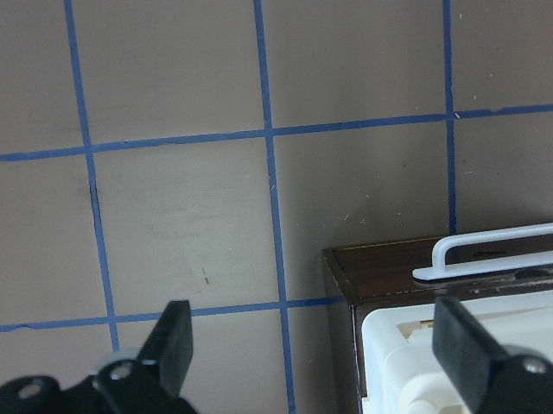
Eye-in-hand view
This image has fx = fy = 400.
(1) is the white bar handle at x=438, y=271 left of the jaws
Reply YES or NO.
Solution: NO.
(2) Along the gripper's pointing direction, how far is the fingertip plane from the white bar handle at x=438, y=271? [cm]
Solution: 21.5 cm.
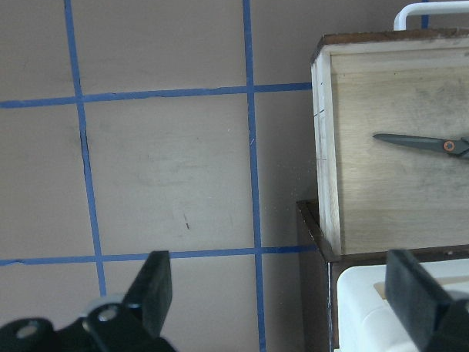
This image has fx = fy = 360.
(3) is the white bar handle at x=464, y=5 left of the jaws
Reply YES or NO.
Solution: NO.
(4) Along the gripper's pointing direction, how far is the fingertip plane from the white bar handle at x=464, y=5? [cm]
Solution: 23.5 cm.
